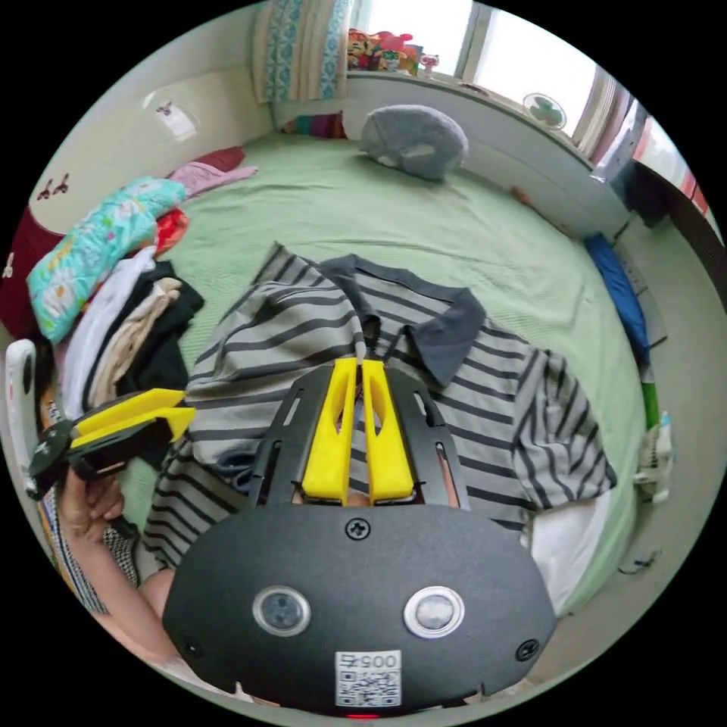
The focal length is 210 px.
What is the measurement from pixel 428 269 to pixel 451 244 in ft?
0.454

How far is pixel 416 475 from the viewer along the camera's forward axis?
0.207 ft

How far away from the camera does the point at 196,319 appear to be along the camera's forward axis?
0.862 ft

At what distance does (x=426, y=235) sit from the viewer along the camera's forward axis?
403mm

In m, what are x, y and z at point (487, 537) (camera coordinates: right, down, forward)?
(0.033, 0.046, 0.040)

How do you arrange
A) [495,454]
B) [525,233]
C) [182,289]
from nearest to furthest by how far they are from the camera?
[495,454] < [182,289] < [525,233]

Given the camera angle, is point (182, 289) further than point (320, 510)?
Yes

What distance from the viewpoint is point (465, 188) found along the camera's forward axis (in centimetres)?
58.3

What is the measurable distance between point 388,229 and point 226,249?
1.102ft

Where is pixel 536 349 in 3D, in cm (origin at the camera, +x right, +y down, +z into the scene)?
(27.4, -2.8, 27.2)

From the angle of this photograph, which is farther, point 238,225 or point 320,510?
point 238,225

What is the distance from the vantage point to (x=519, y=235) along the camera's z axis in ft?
1.593

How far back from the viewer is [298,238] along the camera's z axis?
348mm

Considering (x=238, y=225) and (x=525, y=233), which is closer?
(x=238, y=225)

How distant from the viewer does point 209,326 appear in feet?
0.857

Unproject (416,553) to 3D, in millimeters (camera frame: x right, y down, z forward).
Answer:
(13, 46, 39)

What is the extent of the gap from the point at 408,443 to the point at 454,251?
0.461 m

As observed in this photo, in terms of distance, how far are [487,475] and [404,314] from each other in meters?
0.245

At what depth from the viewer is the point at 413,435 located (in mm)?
75

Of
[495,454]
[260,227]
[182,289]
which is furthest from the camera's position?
[260,227]

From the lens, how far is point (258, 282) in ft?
0.955

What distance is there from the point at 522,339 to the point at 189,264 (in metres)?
0.638

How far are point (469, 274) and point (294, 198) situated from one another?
462 mm
